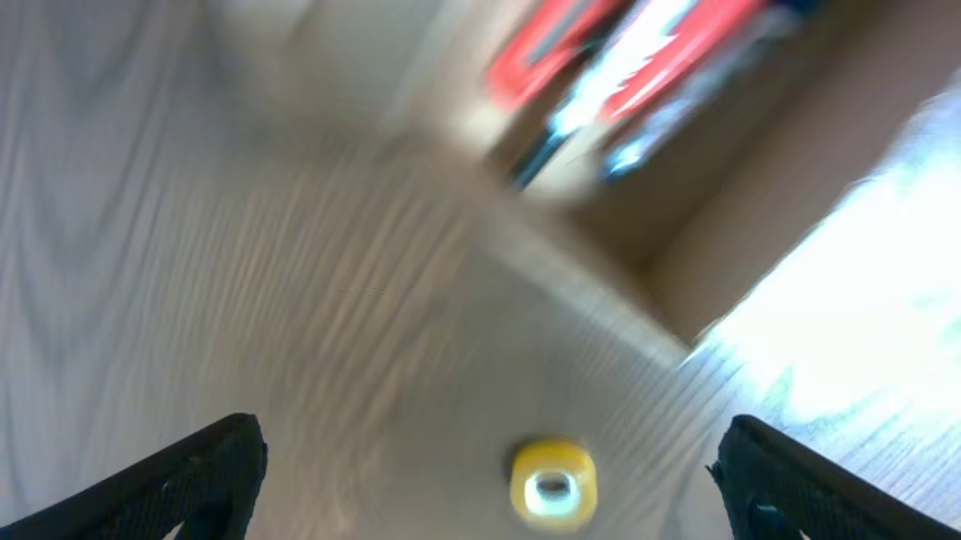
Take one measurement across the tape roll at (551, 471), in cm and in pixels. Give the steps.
Real span ≈ 5.5 cm
Edge pixels: (511, 486), (596, 486)
Span in the image = 596 - 511 = 85 px
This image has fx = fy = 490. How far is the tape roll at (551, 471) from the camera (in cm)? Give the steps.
Distance = focal length × real span / span in the image = 490 × 5.5 / 85 = 31.7 cm
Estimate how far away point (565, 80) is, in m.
0.252
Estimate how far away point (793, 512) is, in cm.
7.4
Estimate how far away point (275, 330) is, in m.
0.328
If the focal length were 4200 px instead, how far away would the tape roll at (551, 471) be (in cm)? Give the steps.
Distance = focal length × real span / span in the image = 4200 × 5.5 / 85 = 271.8 cm
